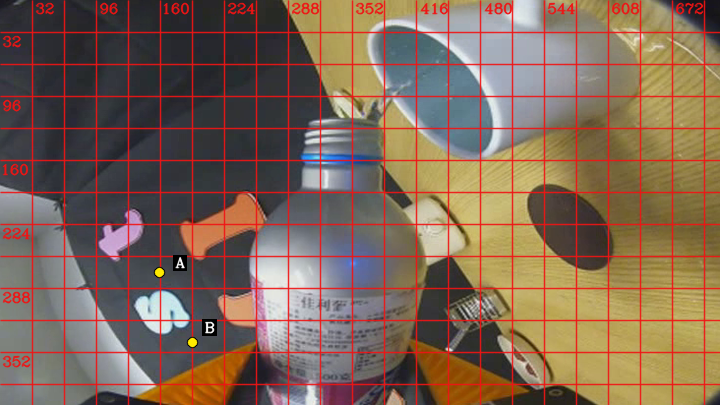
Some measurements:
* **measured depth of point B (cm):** 81.8
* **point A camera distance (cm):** 85.1
